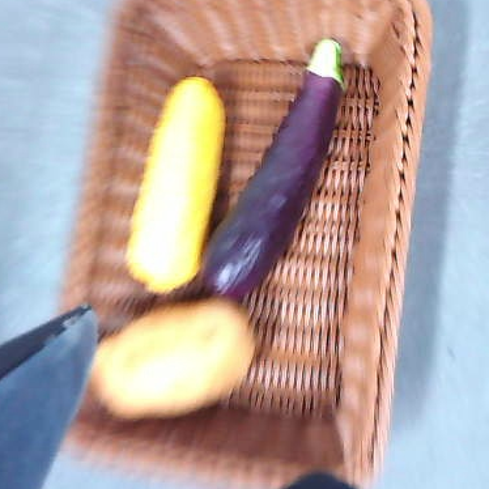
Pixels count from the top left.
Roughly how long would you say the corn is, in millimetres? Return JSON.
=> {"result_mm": 133}
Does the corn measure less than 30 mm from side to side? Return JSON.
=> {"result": false}
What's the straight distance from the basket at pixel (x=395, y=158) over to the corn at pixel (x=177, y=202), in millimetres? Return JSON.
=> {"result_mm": 129}
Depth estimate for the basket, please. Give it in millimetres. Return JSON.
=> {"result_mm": 311}
